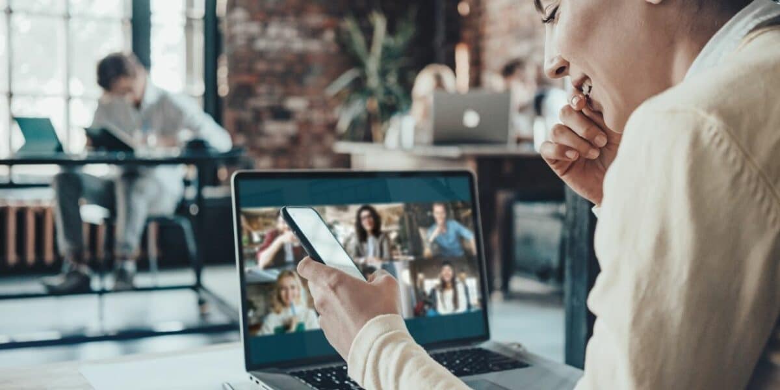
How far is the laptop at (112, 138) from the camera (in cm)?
359.8
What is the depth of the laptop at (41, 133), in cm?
359.8
